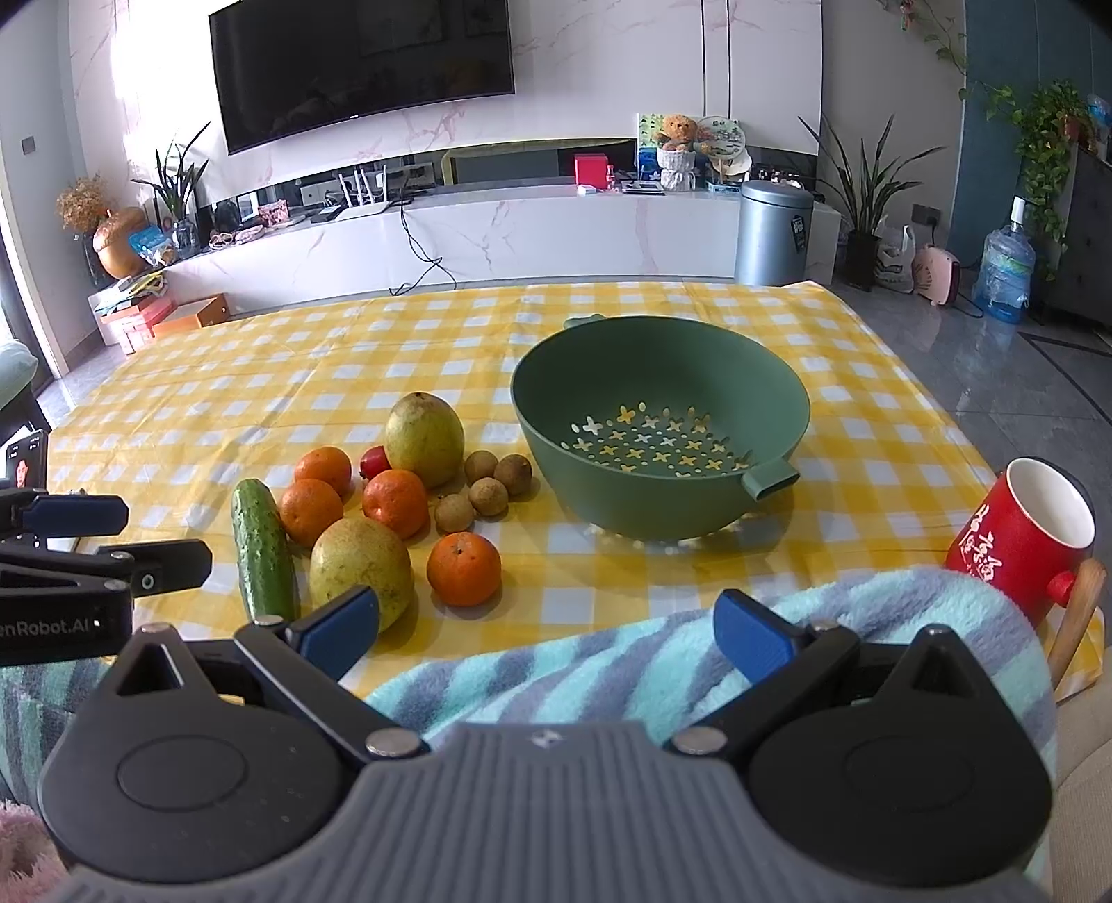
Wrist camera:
To grab the orange at (465, 565) from the side while staying clear of the cucumber, approach from its right or left side, camera's view? right
With x increasing toward the image's left edge, which of the cucumber or the orange at (465, 565) has the larger x? the cucumber
If this photo were mirrored side-to-side, on which side of centre would the grey bin at (773, 233) be: right or left? left
